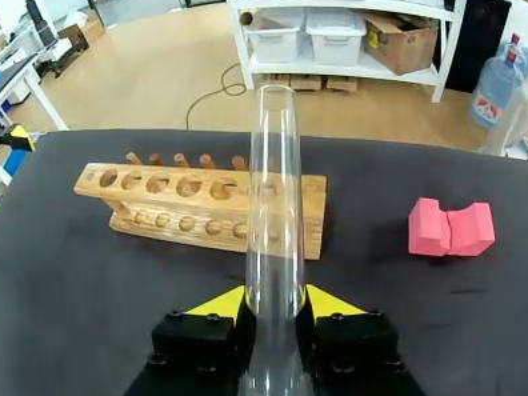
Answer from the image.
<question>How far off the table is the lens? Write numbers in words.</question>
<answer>Twenty-five centimetres</answer>
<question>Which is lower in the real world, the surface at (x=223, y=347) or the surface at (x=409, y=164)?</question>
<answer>The surface at (x=409, y=164)</answer>
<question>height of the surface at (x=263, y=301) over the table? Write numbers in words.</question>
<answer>Fifteen centimetres</answer>
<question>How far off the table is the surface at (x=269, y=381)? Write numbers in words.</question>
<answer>Fourteen centimetres</answer>
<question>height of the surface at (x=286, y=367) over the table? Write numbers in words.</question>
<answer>Fourteen centimetres</answer>
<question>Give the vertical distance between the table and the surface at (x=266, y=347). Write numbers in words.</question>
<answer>Fifteen centimetres</answer>
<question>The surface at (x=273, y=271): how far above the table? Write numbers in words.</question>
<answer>Sixteen centimetres</answer>
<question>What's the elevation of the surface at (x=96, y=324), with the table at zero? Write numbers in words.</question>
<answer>Zero centimetres</answer>
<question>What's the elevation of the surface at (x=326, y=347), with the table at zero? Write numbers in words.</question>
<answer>Seventeen centimetres</answer>
